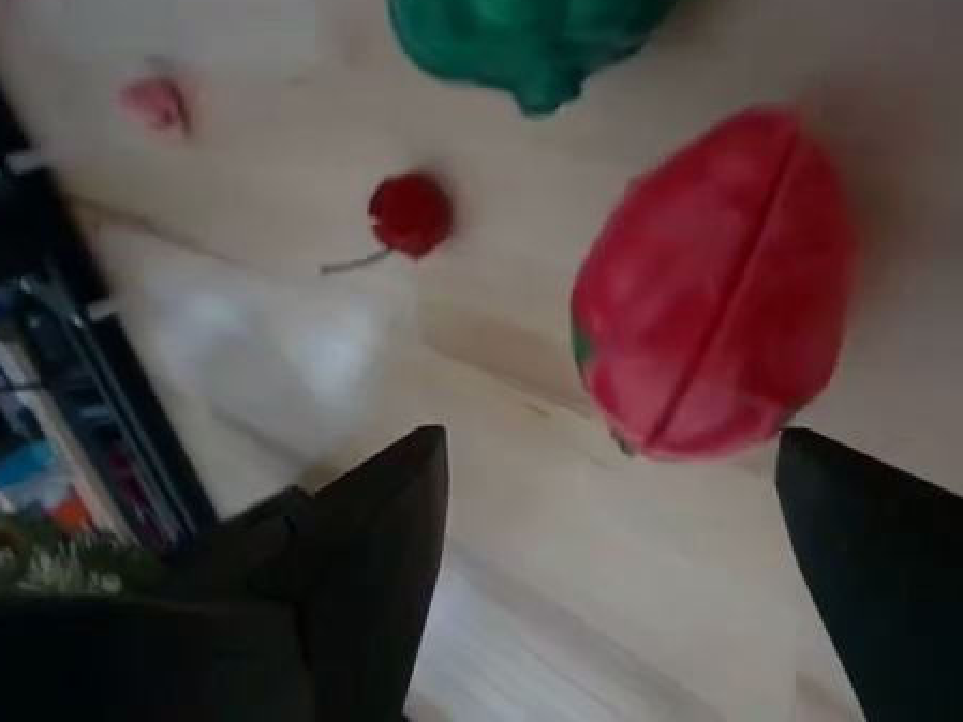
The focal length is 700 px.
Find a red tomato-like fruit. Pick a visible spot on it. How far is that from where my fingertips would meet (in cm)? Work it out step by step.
Where the fingertips would meet: pixel (624, 464), depth ≈ 11.0 cm
Red tomato-like fruit: pixel (715, 283), depth ≈ 10.3 cm
Forward = object depth - fingertip depth = 10.3 - 11.0 = -0.7 cm
Right of the fingertips ≈ 1.3 cm
Down from the fingertips ≈ -2.8 cm
Distance = √(forward² + right² + down²) = √((-0.7)² + 1.3² + (-2.8)²) = 3.2 cm
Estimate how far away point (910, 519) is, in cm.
7.6
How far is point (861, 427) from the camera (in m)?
0.147
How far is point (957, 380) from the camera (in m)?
0.129
